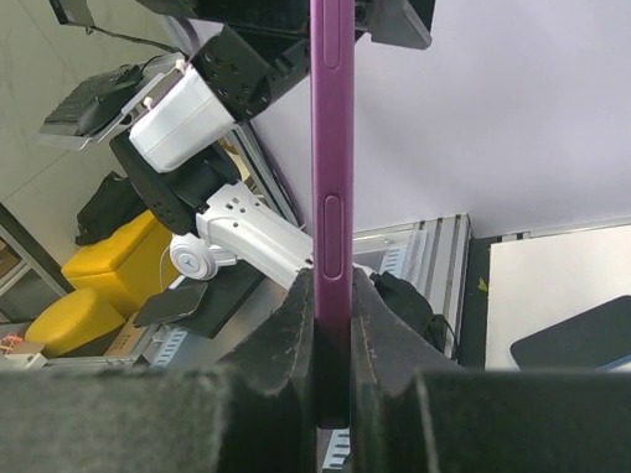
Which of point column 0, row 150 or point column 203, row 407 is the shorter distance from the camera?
point column 203, row 407
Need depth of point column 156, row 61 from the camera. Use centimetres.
73.1
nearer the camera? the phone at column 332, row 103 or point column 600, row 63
phone at column 332, row 103
